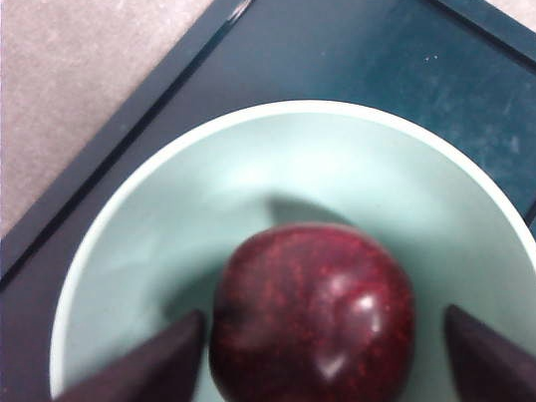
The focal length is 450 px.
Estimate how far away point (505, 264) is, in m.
0.120
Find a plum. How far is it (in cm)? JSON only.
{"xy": [314, 369], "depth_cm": 10.3}
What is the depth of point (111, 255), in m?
0.121
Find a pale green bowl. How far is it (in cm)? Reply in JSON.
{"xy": [300, 172], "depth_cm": 15.0}
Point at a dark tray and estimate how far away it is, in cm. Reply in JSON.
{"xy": [400, 51], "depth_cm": 18.9}
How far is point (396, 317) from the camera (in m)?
0.112
